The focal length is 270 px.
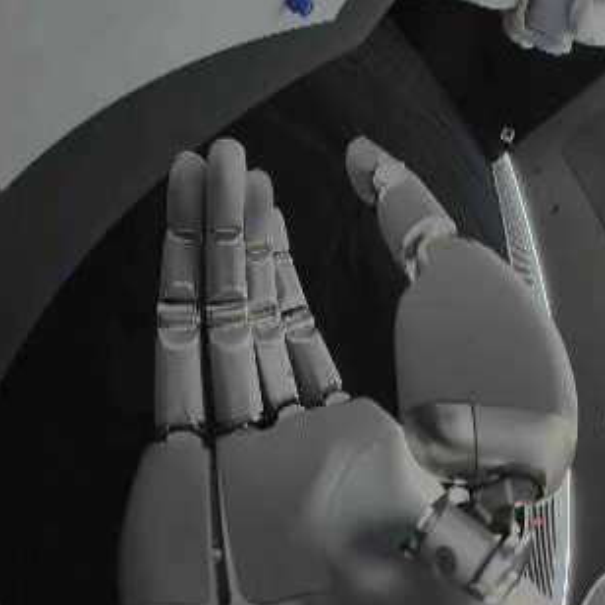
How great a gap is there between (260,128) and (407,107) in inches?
34.62

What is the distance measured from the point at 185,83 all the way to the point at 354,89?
3.195ft

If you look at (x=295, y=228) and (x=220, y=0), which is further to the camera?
(x=295, y=228)

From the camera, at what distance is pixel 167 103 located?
166mm

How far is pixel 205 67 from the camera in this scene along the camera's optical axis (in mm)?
172

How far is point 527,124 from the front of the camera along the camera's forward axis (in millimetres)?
1367

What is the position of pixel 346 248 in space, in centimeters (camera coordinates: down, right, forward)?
(-12.1, 12.3, 72.3)

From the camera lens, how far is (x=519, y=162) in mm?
1475

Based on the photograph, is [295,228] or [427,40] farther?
[427,40]

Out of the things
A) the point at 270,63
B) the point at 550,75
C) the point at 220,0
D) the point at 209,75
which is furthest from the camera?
the point at 550,75

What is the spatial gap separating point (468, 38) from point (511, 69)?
0.392 metres

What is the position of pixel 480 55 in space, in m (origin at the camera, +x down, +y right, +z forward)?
(-1.374, 1.220, 1.211)

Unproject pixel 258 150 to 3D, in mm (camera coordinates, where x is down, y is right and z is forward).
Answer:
(-316, -125, 646)

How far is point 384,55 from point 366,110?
20.85 inches

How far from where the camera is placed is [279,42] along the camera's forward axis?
0.233 metres

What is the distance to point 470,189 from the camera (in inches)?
49.14

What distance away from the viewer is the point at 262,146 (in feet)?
2.142

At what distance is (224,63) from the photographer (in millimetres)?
189

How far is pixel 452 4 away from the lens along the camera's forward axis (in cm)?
106.9

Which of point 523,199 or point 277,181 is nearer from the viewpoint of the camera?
point 277,181

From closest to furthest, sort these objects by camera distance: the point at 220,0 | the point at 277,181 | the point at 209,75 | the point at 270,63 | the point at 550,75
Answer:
the point at 220,0
the point at 209,75
the point at 270,63
the point at 277,181
the point at 550,75

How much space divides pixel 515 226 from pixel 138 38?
6.535 feet

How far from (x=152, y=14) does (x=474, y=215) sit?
4.974ft
